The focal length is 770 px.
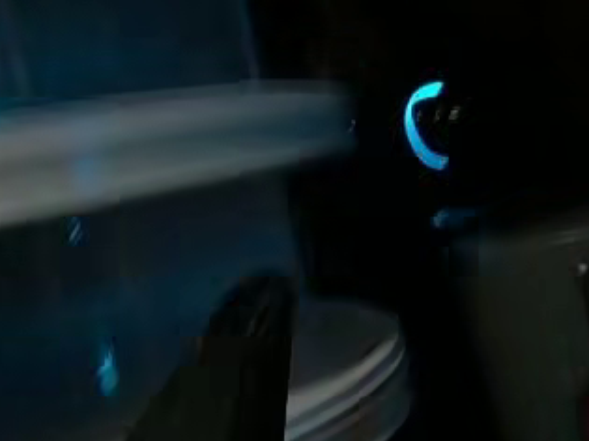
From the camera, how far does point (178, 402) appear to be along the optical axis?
0.259 ft

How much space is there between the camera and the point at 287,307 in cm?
9.3

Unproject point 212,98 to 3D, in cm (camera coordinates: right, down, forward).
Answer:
(-2.4, -3.7, 23.1)

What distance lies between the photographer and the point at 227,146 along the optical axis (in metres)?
0.233

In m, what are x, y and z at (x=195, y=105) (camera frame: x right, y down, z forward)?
(-0.029, -0.034, 0.226)

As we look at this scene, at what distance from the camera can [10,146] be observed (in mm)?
205

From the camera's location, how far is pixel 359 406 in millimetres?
228

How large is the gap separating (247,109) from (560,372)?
188mm

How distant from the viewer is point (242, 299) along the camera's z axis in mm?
92

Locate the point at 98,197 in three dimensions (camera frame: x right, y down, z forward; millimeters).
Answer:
(-53, -6, 213)

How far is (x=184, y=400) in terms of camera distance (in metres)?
0.079

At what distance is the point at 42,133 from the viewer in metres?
0.207

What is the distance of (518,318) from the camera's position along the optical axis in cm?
33.4
